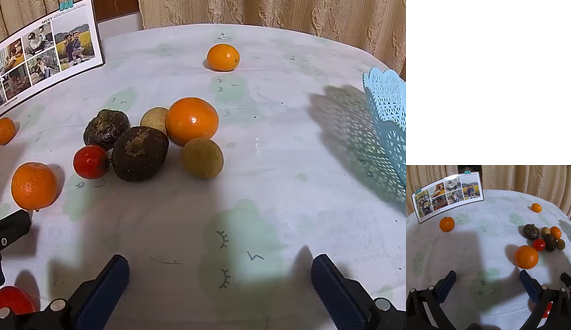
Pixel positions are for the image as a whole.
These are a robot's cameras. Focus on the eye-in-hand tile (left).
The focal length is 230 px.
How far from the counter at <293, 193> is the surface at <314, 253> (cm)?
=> 4
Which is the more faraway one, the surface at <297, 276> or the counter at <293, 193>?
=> counter at <293, 193>
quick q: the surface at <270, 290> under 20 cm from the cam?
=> yep
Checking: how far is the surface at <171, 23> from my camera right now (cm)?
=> 59
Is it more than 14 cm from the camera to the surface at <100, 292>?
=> nope
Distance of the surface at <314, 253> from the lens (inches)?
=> 4
